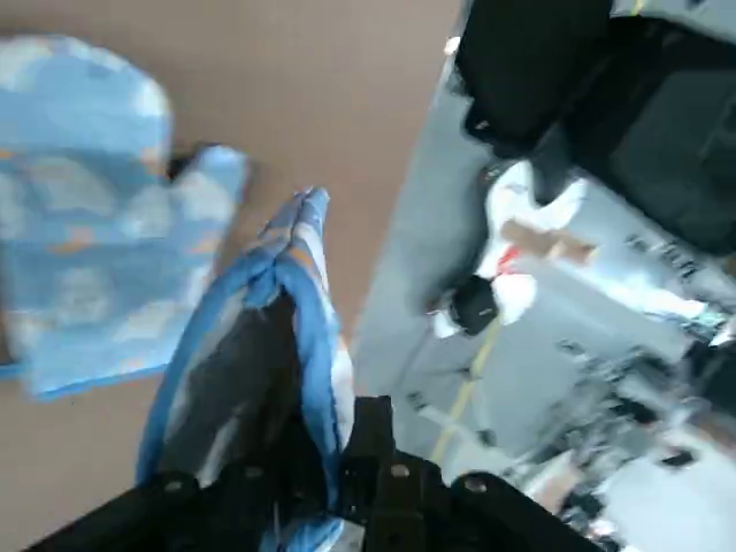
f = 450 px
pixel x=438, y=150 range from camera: 1.641 meters
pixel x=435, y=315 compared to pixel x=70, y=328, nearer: pixel x=70, y=328
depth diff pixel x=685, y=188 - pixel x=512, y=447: -2.840 meters
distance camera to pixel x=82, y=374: 0.356 meters
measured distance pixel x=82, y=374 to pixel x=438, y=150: 1.481 meters
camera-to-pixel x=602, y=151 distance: 1.135 meters
